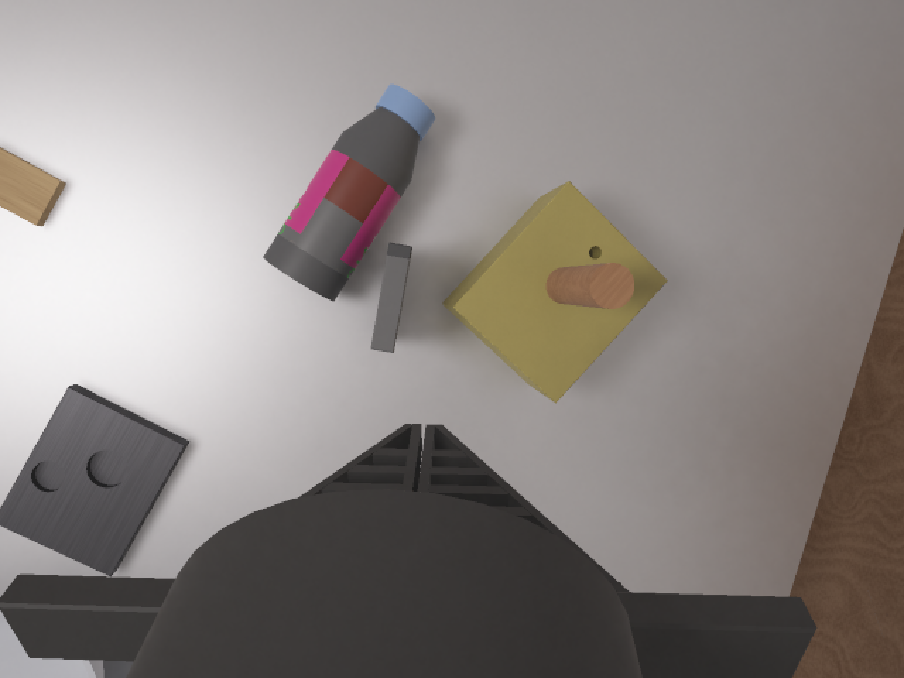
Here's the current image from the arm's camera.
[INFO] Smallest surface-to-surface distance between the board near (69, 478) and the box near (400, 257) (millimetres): 121
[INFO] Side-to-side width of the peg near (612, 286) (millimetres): 18
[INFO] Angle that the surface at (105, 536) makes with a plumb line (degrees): 90
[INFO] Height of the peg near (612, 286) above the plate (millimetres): 65
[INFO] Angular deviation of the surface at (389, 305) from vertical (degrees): 90
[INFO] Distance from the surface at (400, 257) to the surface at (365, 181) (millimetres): 49
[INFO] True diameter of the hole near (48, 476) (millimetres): 17
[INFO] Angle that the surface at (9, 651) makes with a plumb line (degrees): 90
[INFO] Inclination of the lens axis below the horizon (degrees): 82
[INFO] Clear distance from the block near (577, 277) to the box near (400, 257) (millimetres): 25
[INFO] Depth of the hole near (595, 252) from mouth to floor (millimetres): 13
